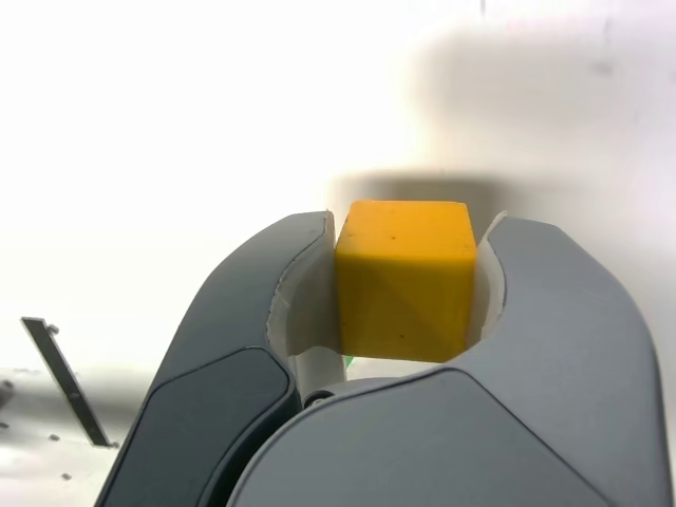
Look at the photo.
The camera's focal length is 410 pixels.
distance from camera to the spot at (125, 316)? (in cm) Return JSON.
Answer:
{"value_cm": 28.3}
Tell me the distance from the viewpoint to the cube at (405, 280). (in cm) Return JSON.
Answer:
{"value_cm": 11.5}
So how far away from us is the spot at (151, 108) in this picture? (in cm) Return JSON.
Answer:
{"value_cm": 20.4}
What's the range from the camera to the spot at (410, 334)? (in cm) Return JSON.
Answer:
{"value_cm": 12.1}
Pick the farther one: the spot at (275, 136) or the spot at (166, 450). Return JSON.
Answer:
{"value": "spot at (275, 136)"}
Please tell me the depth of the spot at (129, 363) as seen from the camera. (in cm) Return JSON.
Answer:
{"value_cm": 30.8}
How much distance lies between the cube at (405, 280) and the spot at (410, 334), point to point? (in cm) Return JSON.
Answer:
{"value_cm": 1.7}
